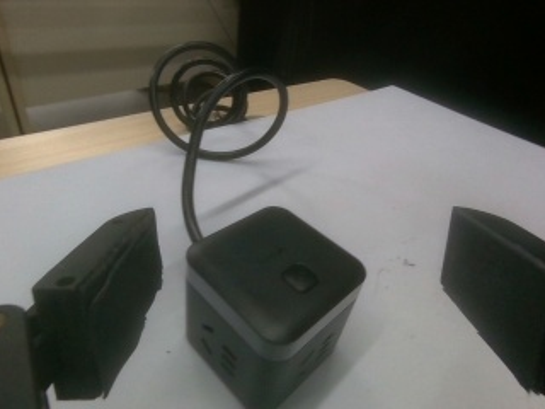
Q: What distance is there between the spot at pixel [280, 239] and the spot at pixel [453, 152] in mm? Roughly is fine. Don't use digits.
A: three hundred thirteen millimetres
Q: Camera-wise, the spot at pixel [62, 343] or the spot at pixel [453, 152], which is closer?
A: the spot at pixel [62, 343]
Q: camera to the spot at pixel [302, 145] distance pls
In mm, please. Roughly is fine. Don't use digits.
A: three hundred sixty millimetres
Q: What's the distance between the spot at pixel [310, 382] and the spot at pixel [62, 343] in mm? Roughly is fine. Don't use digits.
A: one hundred thirty-six millimetres
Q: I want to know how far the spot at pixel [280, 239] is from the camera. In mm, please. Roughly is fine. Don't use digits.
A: one hundred sixty-four millimetres
